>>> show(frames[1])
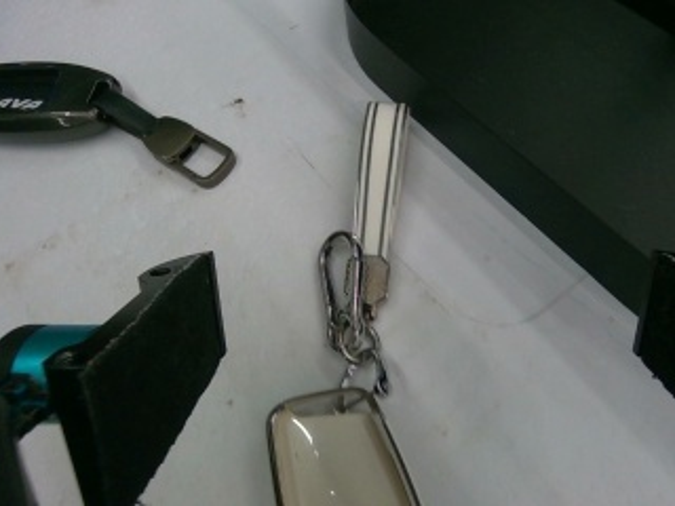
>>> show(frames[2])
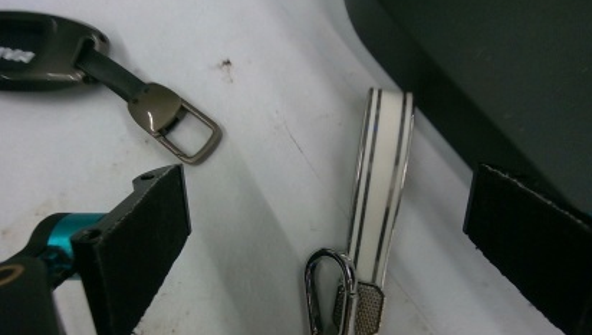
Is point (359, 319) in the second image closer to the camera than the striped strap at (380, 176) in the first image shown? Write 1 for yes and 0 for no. 1
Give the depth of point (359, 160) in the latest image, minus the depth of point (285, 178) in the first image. -9.0 cm
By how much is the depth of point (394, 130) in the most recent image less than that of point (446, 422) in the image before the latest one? 4.0 cm
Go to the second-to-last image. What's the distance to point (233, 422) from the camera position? 16.0 cm
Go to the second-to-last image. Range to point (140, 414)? 7.0 cm
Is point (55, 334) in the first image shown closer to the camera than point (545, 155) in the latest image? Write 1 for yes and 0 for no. 1
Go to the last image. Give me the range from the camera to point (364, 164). 11.1 cm
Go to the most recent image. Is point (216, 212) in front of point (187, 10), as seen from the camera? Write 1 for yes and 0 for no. 1
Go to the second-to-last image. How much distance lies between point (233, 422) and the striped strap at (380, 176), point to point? 10.3 cm
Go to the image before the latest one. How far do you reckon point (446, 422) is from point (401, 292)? 4.9 cm
